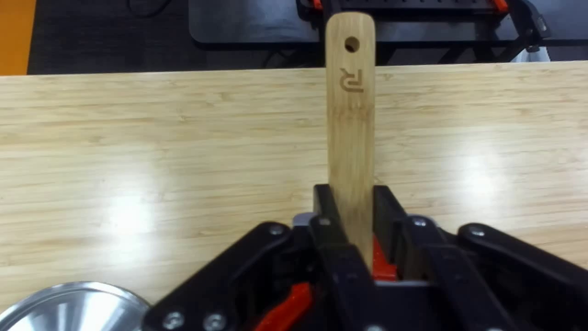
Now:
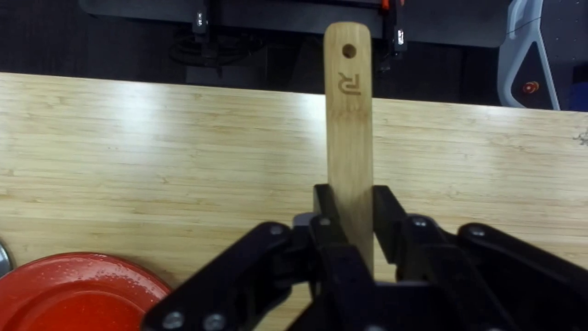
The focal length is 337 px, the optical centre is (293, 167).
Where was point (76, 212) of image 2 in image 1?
hidden
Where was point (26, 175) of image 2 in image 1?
[190, 204]
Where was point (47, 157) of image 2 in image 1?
[218, 175]
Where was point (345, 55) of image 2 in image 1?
moved
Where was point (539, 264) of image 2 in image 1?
on the gripper
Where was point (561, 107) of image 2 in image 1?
out of view
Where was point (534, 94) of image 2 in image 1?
hidden
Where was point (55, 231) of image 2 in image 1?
hidden
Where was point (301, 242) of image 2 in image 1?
on the gripper
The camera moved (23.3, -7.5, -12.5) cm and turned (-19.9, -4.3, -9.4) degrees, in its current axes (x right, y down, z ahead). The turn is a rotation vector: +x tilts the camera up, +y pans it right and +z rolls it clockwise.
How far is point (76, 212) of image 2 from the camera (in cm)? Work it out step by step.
Same point in image 1: hidden, so can't triangulate
Depth by eye ~ 36.4 cm
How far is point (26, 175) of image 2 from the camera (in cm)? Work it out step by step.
Same point in image 1: (190, 204)
Lens distortion: small
With the camera's turn undone = (190, 204) rotated by (19.9, 4.3, 9.4) degrees = (220, 70)
Disparity in x = 220 - 26 = 194 px
Pixels from centre = 220 - 293 = -73 px
Depth = (focal length * move right - pixels from centre * move ahead) / disparity = (337 * 23.3 - (-73) * (-12.5)) / 194 = (7852.1 - 912.5) / 194 = 6939.6 / 194 = 35.8 cm
